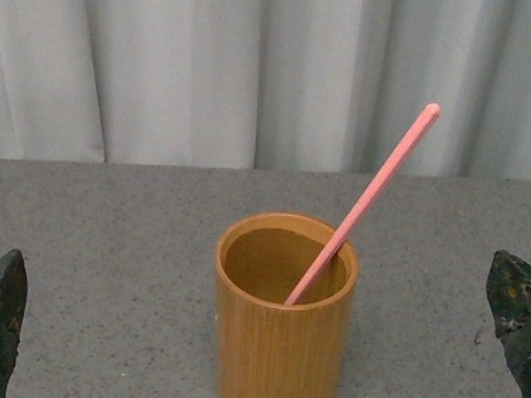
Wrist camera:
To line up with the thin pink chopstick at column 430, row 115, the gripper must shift right.
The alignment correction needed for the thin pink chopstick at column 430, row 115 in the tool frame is 11.2cm to the right and 6.6cm down.
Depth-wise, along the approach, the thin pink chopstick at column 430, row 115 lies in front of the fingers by 18.6cm.
